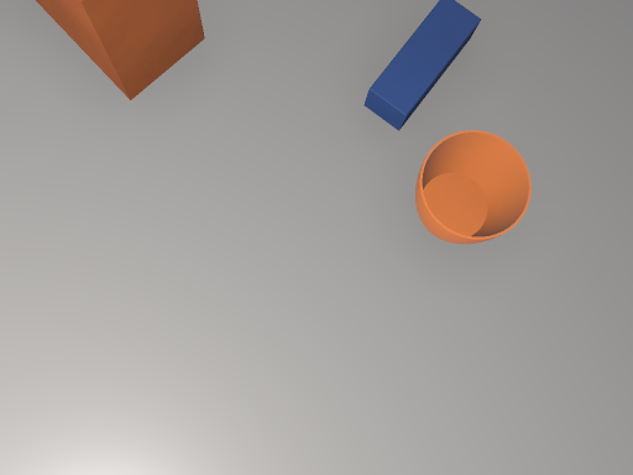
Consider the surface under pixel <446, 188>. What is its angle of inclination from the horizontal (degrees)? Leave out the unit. 0
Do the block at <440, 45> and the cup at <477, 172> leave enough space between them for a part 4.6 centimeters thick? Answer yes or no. No
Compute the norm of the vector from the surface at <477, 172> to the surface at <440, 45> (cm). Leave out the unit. 8.3
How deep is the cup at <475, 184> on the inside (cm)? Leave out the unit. 5.4
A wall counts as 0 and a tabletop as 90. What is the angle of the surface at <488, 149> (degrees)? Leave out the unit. 6
